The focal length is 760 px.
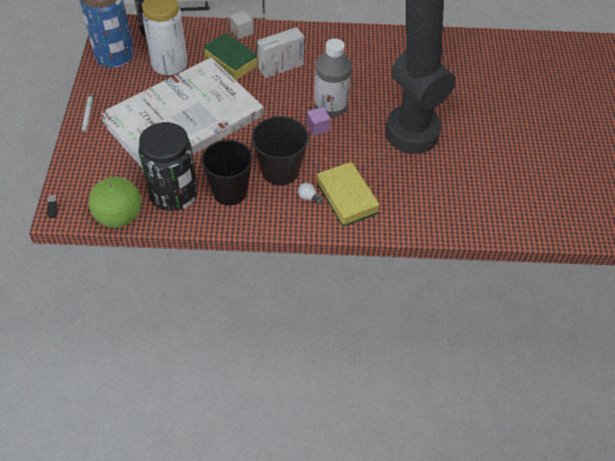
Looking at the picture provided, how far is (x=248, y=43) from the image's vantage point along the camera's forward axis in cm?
144.7

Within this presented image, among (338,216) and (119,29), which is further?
(119,29)

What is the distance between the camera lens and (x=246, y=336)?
6.754 ft

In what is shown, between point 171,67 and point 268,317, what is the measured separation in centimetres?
91.1

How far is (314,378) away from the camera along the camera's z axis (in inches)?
78.40

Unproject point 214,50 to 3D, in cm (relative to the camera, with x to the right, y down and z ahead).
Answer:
(-17.0, -33.0, 139.1)

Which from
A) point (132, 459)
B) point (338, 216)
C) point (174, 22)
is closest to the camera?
point (338, 216)

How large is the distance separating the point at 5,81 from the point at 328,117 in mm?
1725

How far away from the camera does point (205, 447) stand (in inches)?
73.92

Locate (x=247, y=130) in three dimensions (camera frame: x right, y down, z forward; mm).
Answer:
(-104, -174, 1316)

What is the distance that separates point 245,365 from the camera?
2009 mm

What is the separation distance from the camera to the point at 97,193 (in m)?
1.141

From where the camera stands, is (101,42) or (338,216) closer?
(338,216)

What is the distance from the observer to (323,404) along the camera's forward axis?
1.950m

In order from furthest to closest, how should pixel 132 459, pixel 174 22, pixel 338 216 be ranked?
pixel 132 459 → pixel 174 22 → pixel 338 216

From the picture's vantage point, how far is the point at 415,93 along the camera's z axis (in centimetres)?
118.3

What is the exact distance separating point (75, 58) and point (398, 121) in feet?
5.755

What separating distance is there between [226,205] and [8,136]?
152.2 centimetres

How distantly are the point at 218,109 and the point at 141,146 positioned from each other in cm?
23.7

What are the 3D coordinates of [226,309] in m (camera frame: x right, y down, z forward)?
(-0.225, 0.220, 2.106)

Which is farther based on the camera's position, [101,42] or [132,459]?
[132,459]

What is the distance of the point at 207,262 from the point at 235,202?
1008 mm

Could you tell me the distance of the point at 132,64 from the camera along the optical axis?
4.608ft
